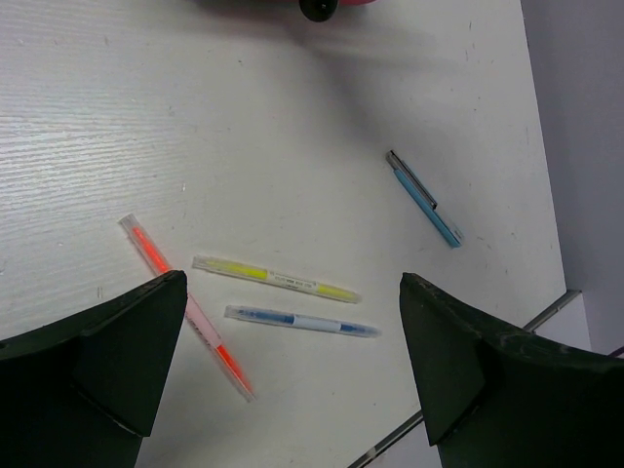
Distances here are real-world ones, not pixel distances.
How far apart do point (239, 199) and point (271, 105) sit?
0.266 ft

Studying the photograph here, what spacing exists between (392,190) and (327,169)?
8.4 centimetres

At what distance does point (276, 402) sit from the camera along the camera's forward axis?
0.29 m

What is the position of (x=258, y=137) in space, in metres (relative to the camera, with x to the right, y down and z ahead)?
(-0.035, -0.076, 0.291)

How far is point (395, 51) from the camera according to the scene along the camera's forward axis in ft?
1.29

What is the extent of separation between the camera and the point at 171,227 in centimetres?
24.8

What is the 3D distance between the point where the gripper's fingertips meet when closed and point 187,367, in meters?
0.14

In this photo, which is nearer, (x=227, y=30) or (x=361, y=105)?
(x=227, y=30)

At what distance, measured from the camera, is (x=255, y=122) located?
0.950 feet

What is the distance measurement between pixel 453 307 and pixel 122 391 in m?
0.09

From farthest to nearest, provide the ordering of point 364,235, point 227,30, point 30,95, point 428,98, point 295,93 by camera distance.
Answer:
point 428,98 → point 364,235 → point 295,93 → point 227,30 → point 30,95

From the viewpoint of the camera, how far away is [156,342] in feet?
0.40

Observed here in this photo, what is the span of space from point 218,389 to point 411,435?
216 mm

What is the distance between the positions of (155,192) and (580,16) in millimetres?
662

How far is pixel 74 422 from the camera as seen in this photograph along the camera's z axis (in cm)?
8.0

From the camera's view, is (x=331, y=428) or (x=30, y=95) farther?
(x=331, y=428)

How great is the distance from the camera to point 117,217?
229 mm

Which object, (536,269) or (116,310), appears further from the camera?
(536,269)

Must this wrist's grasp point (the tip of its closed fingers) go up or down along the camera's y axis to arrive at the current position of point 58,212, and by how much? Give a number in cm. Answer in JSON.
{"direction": "up", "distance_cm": 3.1}

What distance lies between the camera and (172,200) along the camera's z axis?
0.817ft

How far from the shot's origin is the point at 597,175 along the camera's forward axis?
58.5 cm

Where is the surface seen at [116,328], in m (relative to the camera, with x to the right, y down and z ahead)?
(-0.048, 0.023, 0.096)

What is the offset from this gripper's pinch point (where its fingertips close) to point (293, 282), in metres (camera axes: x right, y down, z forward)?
(-0.003, 0.017, 0.145)

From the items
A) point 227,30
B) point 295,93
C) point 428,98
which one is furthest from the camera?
point 428,98

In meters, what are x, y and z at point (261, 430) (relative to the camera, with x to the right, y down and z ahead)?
(-0.031, 0.141, 0.278)

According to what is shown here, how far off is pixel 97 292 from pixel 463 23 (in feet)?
1.66

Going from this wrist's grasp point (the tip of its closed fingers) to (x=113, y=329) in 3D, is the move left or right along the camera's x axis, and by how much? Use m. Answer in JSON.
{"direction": "left", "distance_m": 0.043}
